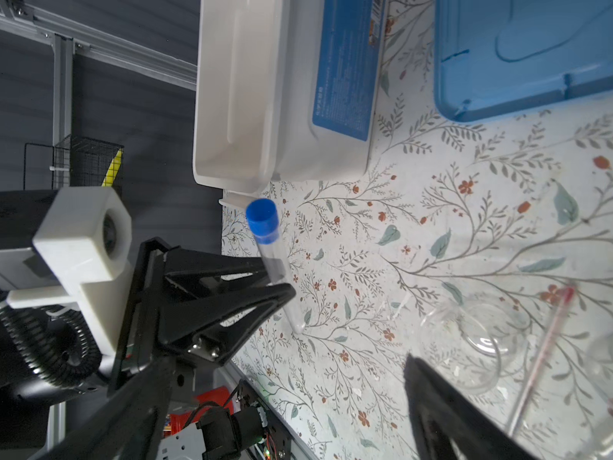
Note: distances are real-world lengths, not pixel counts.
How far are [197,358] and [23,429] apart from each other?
0.434ft

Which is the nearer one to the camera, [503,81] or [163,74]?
[503,81]

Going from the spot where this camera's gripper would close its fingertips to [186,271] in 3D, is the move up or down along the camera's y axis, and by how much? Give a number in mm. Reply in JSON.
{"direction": "up", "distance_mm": 23}

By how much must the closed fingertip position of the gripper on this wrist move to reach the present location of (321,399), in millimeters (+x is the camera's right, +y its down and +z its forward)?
(30, 207, 329)

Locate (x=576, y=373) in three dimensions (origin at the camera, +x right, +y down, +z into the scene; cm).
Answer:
(20.1, 10.0, 21.1)

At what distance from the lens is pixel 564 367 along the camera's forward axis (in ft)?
0.71

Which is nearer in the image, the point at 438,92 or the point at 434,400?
the point at 434,400

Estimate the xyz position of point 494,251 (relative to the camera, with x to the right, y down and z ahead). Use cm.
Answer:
(17.0, 1.8, 24.7)

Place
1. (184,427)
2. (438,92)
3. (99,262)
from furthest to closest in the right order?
(184,427) → (438,92) → (99,262)

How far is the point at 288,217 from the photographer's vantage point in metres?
0.49

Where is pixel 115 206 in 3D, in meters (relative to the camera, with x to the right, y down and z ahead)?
(-0.089, -0.010, 0.114)

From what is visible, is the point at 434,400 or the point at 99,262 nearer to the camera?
the point at 434,400

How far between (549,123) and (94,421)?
319 mm

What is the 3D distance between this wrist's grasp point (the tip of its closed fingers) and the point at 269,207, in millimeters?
67

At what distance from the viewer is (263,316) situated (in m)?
0.17

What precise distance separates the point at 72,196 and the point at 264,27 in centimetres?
44.0

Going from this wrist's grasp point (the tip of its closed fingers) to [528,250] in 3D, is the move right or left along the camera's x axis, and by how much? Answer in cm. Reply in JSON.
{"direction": "right", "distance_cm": 19.3}

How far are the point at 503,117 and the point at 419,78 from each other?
10.6cm

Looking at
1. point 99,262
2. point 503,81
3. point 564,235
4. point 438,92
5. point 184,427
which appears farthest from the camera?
point 184,427

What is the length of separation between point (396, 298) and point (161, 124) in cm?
70.3

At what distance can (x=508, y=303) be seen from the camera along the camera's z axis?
0.24m

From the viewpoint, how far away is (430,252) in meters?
0.29

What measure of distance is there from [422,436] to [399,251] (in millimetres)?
246

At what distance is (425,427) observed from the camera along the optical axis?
85 mm

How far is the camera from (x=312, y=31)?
244 mm

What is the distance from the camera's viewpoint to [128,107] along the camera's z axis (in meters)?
0.62

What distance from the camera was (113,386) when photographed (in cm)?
13.0
